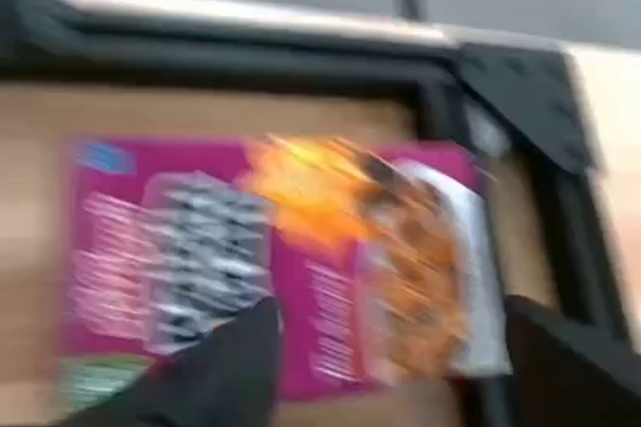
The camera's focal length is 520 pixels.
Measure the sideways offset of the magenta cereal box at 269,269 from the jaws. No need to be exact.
0.03m left

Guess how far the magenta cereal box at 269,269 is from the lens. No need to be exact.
0.14m

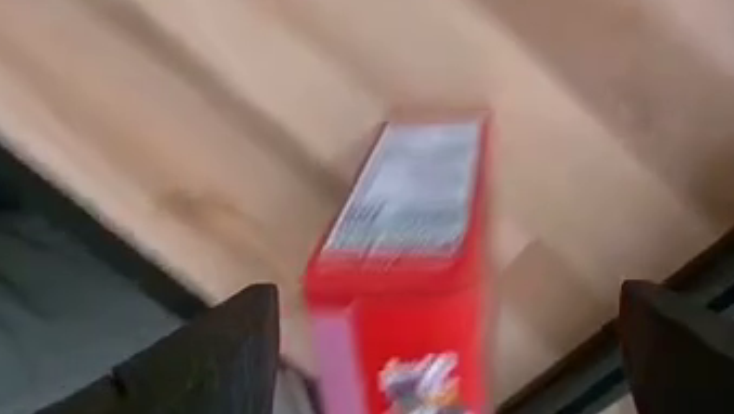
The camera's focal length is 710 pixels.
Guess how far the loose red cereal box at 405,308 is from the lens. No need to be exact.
0.17m

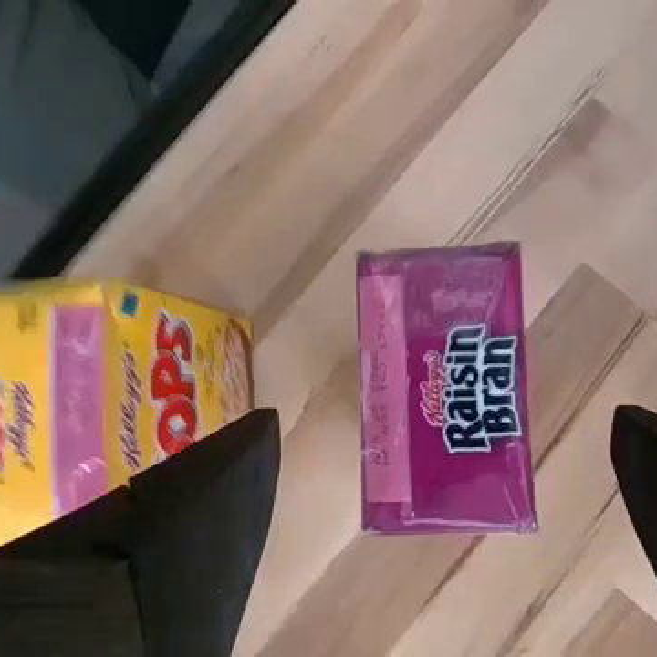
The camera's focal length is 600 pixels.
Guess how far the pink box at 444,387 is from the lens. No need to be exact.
0.14m

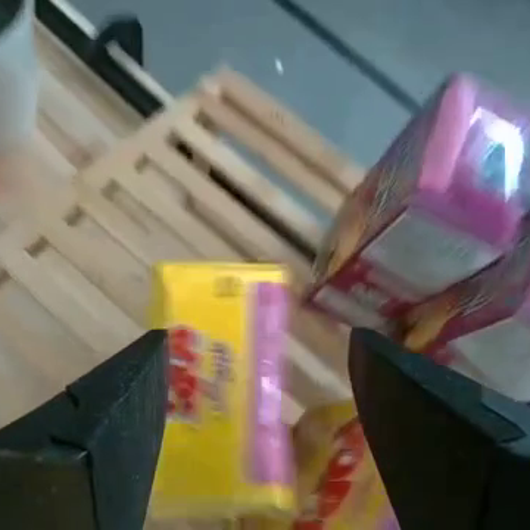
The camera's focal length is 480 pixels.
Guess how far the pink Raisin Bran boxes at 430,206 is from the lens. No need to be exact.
0.17m

